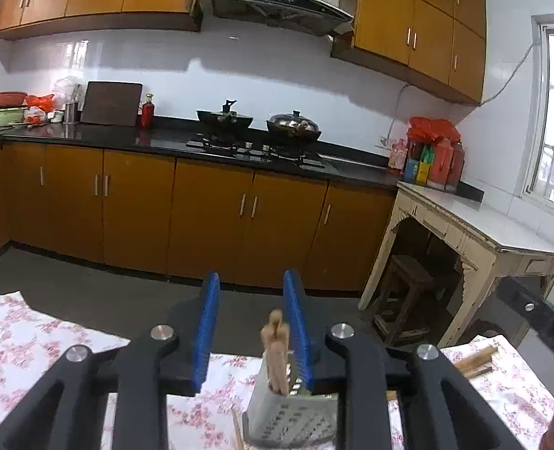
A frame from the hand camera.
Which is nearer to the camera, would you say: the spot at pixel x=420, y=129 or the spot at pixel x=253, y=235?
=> the spot at pixel x=253, y=235
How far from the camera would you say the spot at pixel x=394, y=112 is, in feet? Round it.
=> 6 feet
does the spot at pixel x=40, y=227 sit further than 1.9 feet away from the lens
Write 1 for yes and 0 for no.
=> 1
